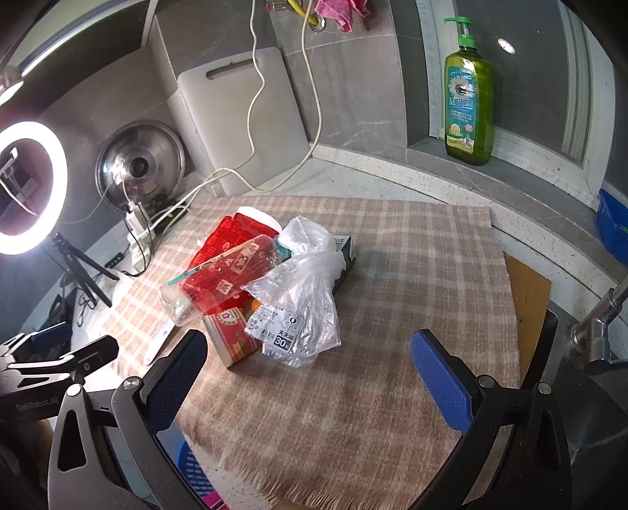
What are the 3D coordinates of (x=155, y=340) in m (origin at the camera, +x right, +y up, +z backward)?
(-0.243, -0.127, -0.309)

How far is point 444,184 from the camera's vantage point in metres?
0.389

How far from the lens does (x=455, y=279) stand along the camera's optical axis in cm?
27.1

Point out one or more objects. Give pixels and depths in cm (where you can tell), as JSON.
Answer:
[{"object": "green soap bottle", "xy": [469, 98], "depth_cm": 26.0}, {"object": "red-and-gold box", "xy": [234, 337], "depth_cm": 23.5}, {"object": "checked cloth", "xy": [412, 275], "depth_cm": 29.2}, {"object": "cutting board", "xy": [243, 118], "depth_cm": 49.2}, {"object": "tripod", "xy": [77, 267]}, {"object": "crumpled clear bag", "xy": [302, 298]}]

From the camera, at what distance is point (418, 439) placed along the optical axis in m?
0.157

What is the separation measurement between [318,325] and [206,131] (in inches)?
19.36

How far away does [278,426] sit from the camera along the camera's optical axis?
7.66 inches

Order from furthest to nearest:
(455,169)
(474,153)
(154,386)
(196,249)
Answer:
1. (196,249)
2. (455,169)
3. (474,153)
4. (154,386)

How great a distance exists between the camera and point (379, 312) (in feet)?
0.872

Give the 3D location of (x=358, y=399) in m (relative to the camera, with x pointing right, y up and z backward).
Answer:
(0.047, -0.134, -0.202)

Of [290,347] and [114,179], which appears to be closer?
[290,347]

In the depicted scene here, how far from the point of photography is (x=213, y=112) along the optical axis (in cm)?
44.5

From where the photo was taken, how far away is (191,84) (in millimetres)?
383

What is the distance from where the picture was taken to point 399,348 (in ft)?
0.754

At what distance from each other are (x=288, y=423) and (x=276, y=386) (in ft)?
0.145

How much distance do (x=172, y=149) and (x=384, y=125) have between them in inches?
24.14

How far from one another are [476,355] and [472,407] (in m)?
0.198

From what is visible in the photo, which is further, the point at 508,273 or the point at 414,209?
the point at 414,209
